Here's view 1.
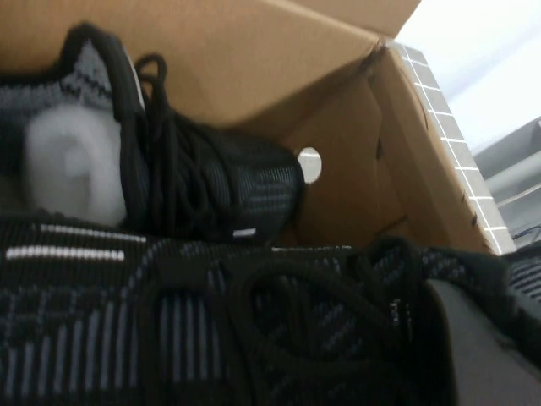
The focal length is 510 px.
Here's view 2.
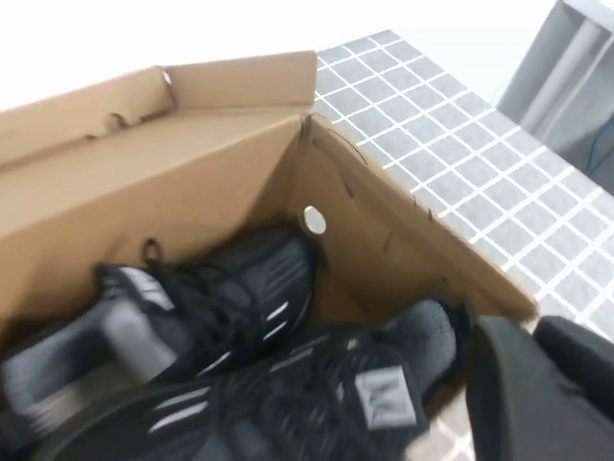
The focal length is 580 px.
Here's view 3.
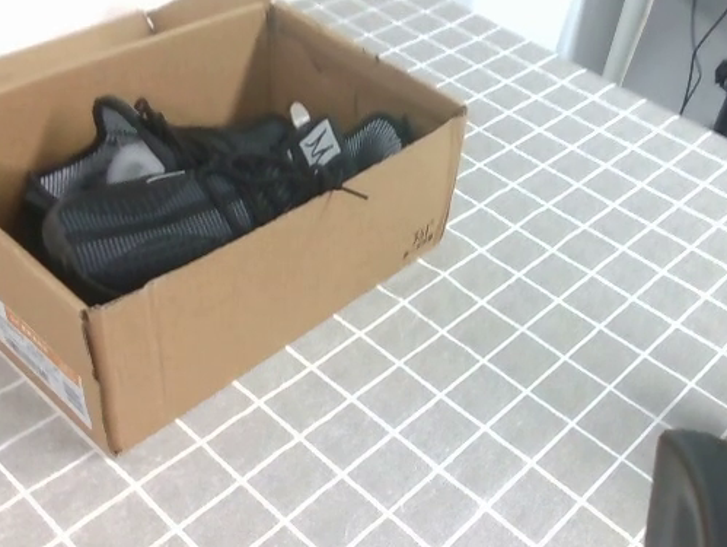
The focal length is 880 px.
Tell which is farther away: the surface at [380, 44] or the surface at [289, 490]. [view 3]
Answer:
The surface at [380, 44]
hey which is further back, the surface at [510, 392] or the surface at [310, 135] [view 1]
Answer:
The surface at [310, 135]
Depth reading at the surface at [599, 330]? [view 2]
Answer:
50.5cm
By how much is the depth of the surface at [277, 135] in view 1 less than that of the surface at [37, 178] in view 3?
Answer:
26.5cm
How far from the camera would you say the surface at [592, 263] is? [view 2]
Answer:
55.8cm
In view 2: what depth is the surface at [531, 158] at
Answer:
65.0cm
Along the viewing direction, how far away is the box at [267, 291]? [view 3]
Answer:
54.8cm
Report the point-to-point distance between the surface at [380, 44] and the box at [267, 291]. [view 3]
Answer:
46.5cm
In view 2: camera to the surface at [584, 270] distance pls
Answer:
55.1cm
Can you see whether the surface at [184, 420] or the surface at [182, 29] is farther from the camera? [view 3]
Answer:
The surface at [182, 29]
